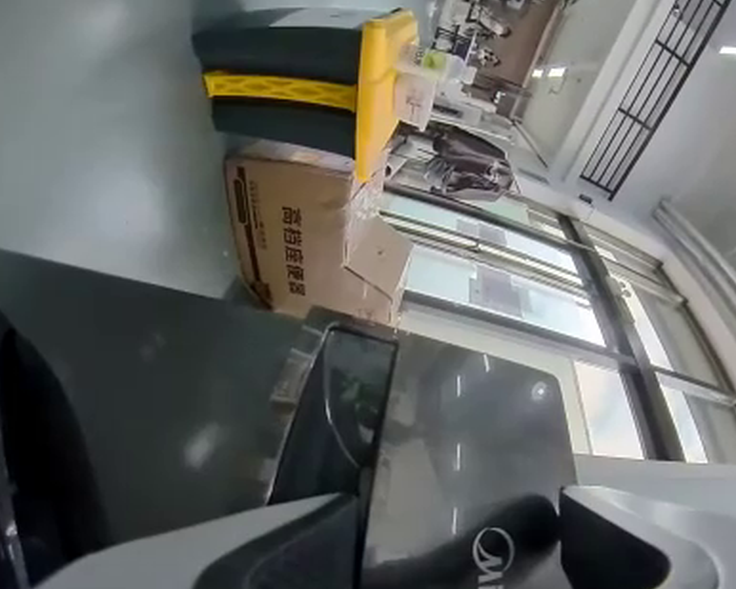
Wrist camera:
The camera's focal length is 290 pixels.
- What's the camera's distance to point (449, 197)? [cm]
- 296.1 cm, roughly.
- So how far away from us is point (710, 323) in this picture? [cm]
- 199.4 cm, roughly.
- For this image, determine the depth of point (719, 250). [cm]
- 247.9 cm from the camera.
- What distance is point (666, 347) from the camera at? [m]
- Its depth is about 1.872 m.
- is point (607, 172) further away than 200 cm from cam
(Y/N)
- Y
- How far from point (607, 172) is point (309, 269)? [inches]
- ~210.5 in
